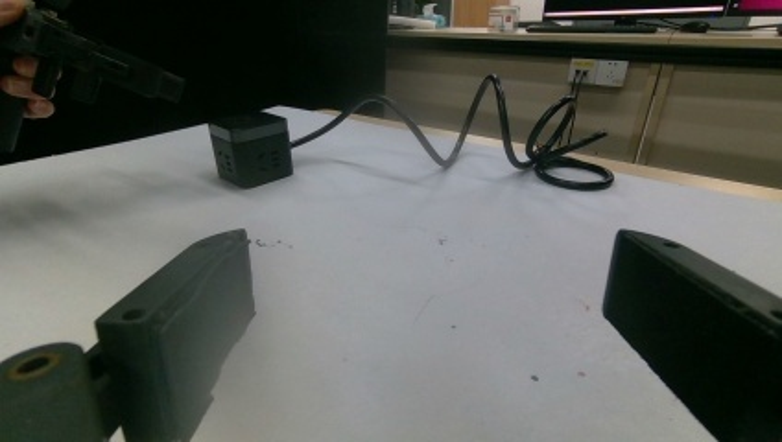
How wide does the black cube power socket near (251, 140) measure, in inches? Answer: It's about 2.8 inches across.
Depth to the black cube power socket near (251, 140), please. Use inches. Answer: About 14.2 inches from the camera.
